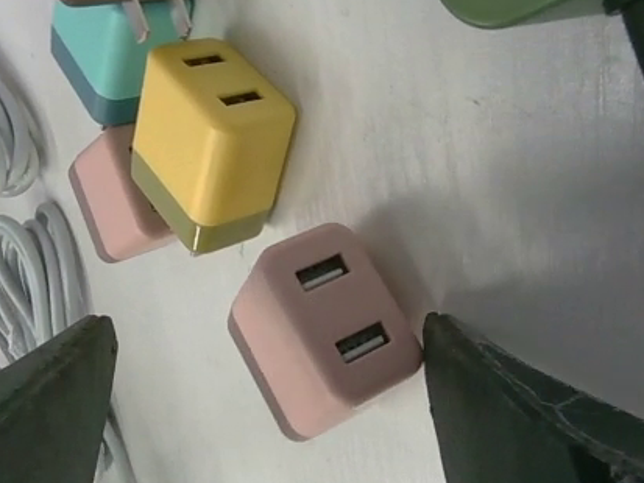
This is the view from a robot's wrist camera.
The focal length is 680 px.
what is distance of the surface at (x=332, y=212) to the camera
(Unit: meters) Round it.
~0.18 meters

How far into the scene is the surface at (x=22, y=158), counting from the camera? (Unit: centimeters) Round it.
~32 centimeters

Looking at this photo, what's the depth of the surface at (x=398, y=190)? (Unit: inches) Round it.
~6 inches

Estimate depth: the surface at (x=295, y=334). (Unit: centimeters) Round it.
~14 centimeters

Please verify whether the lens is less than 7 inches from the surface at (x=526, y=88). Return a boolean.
True

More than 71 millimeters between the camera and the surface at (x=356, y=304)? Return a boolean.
True

